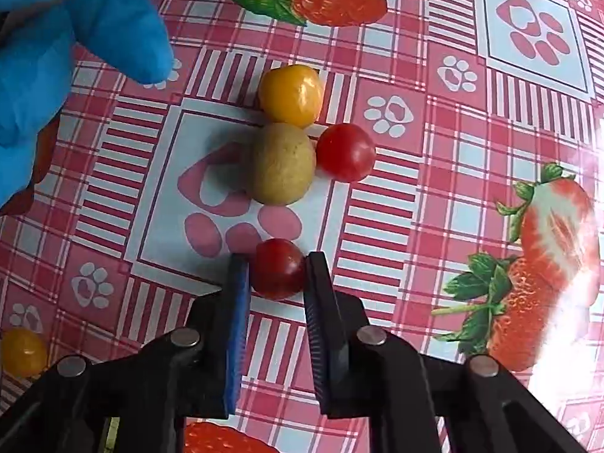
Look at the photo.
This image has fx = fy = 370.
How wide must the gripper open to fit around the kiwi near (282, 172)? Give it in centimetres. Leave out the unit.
2.0

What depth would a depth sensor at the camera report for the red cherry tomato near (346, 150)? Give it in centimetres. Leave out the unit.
12.1

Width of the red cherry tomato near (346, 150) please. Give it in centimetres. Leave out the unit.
2.0

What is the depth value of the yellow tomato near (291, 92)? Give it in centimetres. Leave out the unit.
12.6

